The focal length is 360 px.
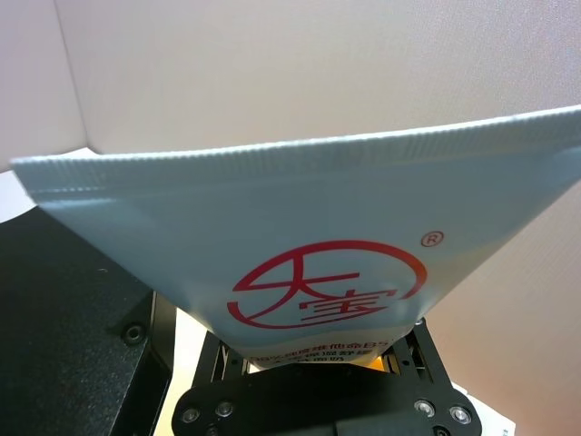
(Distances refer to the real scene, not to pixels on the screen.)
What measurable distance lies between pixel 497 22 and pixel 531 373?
0.283 m

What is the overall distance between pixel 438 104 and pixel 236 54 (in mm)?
206

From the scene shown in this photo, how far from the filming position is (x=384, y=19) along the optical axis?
25.8 cm

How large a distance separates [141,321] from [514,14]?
10.14 inches

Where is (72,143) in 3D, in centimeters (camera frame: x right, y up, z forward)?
(-40.1, 13.7, 64.5)

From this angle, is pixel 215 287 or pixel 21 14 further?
pixel 21 14

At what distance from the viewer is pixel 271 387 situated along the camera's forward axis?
11.5 centimetres

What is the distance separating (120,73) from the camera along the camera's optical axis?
502mm

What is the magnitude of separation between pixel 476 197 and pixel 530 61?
22.4 cm

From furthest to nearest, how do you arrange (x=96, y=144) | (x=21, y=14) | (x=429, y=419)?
(x=96, y=144) > (x=21, y=14) > (x=429, y=419)

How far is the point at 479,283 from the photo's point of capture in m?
0.300

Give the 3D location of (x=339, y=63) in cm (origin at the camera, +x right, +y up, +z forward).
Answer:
(4.0, 12.8, 29.4)

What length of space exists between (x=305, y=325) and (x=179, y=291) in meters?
0.034

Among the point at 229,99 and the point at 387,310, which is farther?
the point at 229,99

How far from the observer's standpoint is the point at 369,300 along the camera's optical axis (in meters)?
0.076

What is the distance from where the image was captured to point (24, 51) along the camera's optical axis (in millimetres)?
528

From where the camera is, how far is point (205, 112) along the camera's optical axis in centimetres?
42.7

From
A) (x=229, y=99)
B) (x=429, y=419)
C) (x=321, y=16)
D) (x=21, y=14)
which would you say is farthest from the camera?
(x=21, y=14)

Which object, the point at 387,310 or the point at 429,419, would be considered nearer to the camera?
the point at 387,310

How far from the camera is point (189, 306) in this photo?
0.070 metres

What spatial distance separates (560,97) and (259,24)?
9.69 inches

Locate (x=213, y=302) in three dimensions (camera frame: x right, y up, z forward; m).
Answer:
(-0.015, -0.016, 0.069)

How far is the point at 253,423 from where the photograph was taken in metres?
0.107
